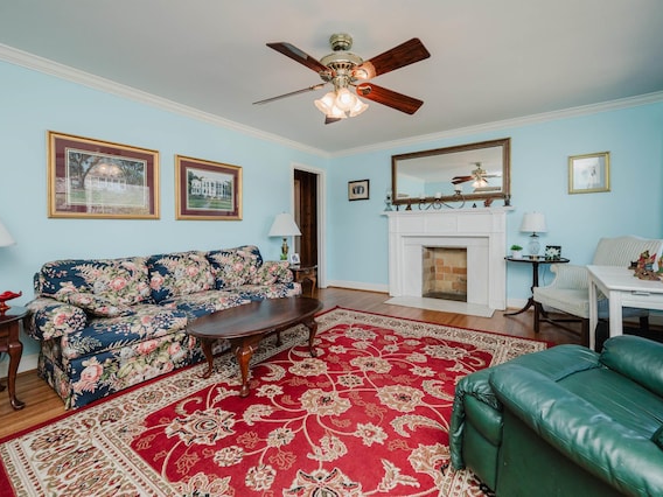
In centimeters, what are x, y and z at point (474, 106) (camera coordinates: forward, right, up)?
(359, 167, 165)

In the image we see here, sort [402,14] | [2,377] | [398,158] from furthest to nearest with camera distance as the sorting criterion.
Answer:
[398,158]
[2,377]
[402,14]

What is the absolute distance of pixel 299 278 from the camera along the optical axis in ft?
14.6

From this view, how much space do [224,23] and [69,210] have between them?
211cm

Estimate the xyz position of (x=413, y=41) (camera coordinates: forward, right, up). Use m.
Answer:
(1.74, 0.46, 1.16)

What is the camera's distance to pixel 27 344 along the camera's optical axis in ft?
8.52

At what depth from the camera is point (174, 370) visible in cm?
250

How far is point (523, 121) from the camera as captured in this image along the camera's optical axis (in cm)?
401

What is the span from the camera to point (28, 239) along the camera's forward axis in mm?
2605

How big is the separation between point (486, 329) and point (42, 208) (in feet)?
14.2

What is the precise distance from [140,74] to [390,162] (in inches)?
140

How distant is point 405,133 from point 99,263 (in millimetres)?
4086

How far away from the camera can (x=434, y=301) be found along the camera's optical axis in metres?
4.62

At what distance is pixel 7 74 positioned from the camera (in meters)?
2.48

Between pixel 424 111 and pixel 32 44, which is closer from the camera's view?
pixel 32 44

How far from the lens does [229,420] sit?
1842 mm

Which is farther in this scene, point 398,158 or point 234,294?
point 398,158

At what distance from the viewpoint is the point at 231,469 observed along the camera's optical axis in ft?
4.83

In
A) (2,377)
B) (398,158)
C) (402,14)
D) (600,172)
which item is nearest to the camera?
(402,14)

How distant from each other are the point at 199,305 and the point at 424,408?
2023mm

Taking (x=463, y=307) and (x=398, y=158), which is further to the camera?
(x=398, y=158)

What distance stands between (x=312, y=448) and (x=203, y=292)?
7.08 ft

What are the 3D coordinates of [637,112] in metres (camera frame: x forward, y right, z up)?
(3.42, 3.43, 1.52)
